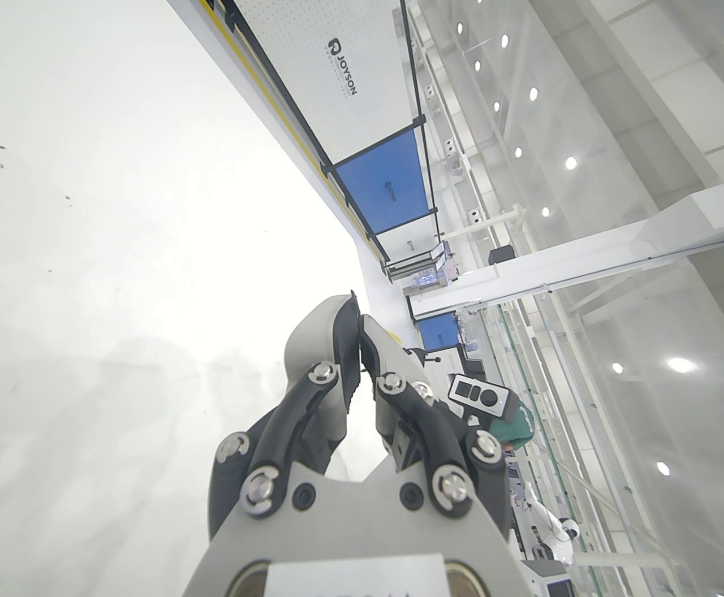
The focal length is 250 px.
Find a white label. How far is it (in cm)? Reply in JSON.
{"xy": [405, 575], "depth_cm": 4.7}
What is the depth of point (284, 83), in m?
1.851
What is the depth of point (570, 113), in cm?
300.2
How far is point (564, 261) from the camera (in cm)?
298.8
